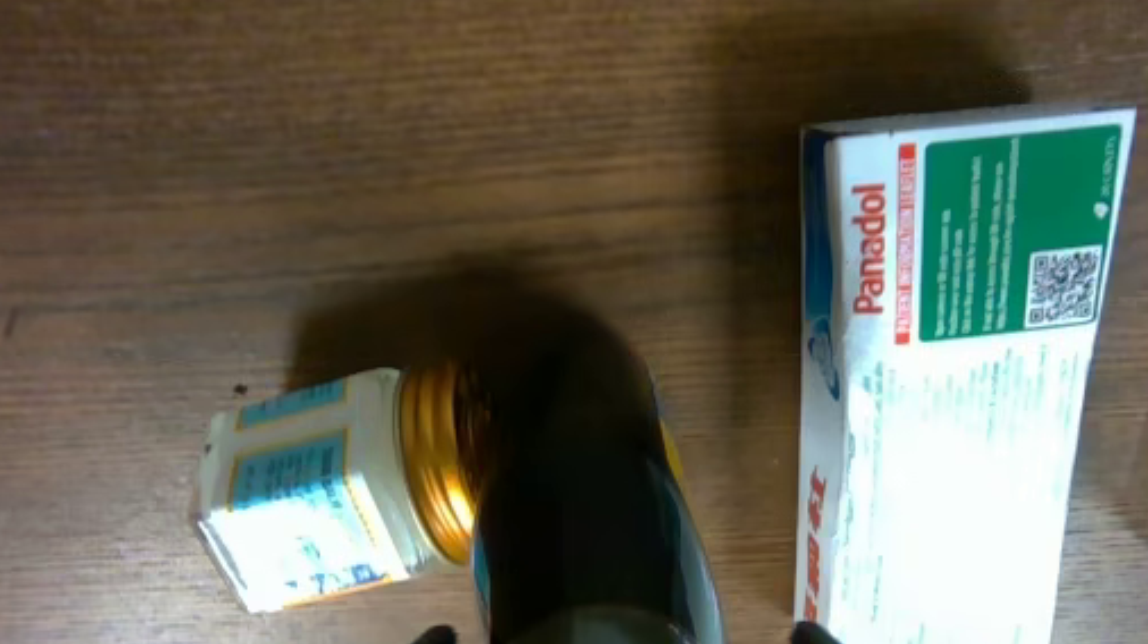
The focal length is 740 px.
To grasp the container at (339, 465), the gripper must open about 5 cm.
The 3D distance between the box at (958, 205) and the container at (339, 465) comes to 11 cm.
